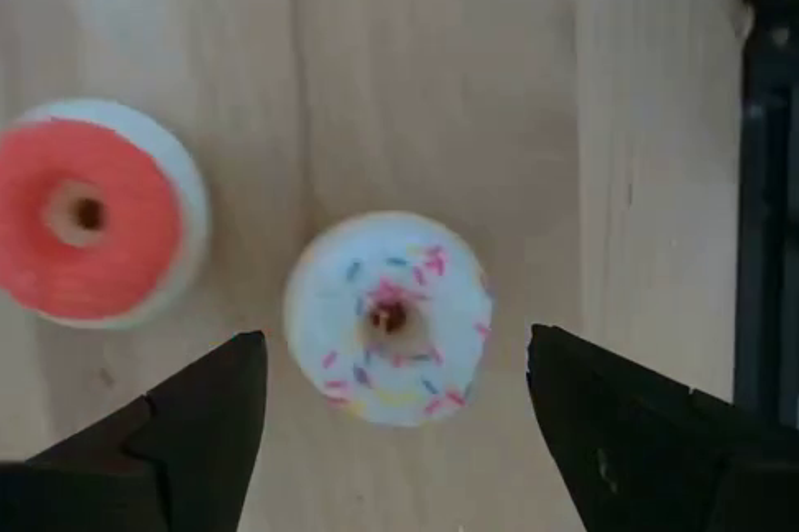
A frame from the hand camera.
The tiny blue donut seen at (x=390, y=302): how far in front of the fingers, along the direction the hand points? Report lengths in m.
Approx. 0.009 m.
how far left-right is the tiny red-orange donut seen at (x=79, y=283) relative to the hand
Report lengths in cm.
Should be 6.3 cm left.
